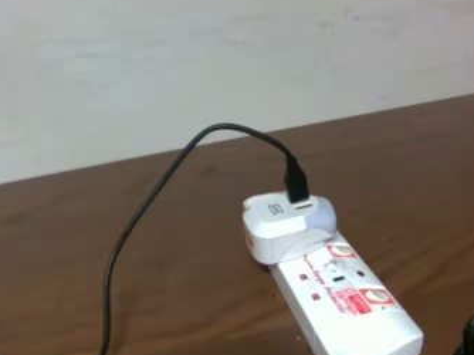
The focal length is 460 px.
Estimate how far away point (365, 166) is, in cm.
52.1
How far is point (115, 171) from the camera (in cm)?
59.4
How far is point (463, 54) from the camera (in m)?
0.643
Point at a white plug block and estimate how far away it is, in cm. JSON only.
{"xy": [362, 334], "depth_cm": 28.1}
